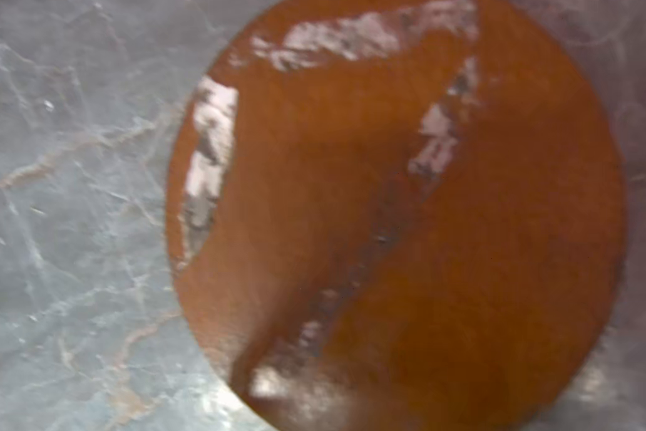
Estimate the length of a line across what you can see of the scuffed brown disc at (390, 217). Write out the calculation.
Physical size ≈ 10.7 cm
Edge pixels: (168, 217), (623, 217)
Size in pixels = 623 - 168 = 455 px
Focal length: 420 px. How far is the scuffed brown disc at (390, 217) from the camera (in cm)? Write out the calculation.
Depth = focal length * physical size / size in pixels = 420 * 10.7 / 455 = 9.9 cm
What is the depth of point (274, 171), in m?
0.10
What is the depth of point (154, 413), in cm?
12.9
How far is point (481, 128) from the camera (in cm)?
9.3
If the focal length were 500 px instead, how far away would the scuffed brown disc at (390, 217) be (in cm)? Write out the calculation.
Depth = focal length * physical size / size in pixels = 500 * 10.7 / 455 = 11.8 cm
